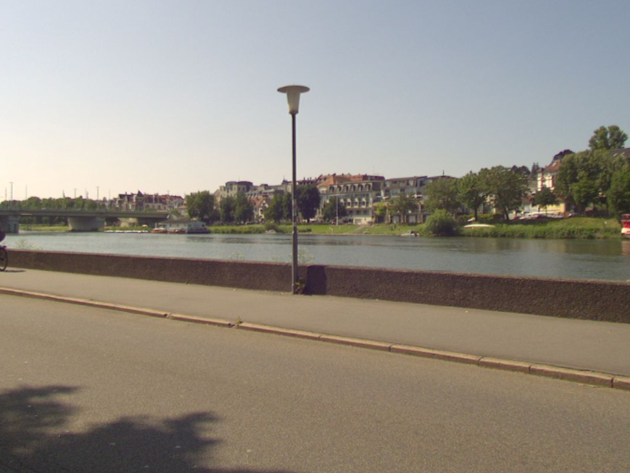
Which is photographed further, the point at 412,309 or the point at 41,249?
the point at 41,249

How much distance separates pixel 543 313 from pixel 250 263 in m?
5.93

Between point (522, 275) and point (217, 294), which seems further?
point (217, 294)

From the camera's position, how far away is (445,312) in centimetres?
958

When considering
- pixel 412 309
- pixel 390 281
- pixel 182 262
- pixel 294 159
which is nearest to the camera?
pixel 412 309

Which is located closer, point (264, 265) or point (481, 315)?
point (481, 315)

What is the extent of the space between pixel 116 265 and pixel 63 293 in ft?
10.2

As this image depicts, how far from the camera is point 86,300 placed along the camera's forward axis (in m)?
11.8

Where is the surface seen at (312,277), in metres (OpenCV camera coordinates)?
(-0.06, 0.76, 11.87)

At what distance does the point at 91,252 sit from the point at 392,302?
39.4ft

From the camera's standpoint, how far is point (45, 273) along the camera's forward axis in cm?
1803

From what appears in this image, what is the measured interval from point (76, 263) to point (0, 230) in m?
2.96

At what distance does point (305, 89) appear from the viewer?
12.0 meters

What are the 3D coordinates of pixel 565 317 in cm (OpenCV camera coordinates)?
(352, 110, 903)

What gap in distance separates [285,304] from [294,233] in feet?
5.24

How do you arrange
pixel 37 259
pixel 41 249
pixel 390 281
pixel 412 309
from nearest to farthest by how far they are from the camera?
pixel 412 309 → pixel 390 281 → pixel 37 259 → pixel 41 249

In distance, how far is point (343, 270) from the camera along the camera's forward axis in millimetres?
11396

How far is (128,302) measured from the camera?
36.5 ft

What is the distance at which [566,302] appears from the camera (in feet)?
29.7

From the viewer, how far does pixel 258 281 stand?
12709 millimetres

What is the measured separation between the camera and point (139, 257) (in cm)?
1846

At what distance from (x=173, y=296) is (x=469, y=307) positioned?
5678 millimetres

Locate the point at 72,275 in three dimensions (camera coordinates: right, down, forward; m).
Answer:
(-6.91, 1.07, 17.17)
